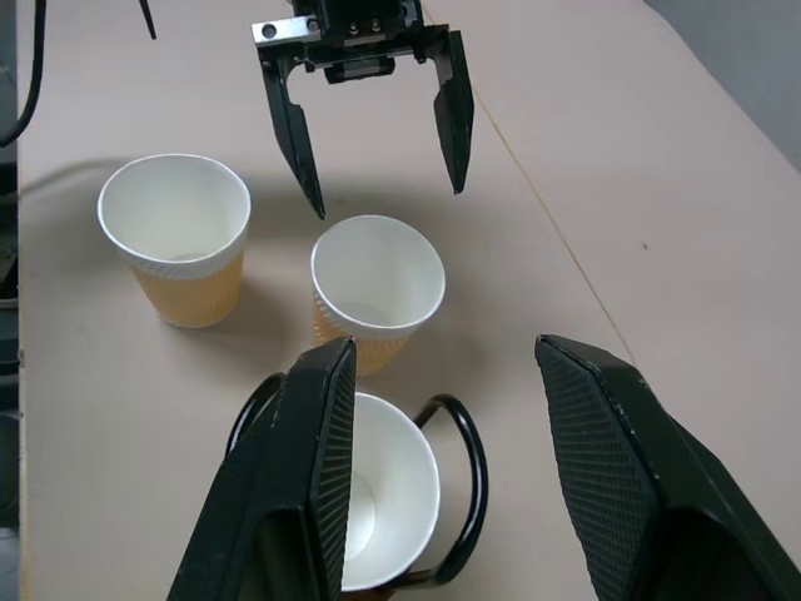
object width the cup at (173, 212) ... 0.071 meters
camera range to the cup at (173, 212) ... 0.289 meters
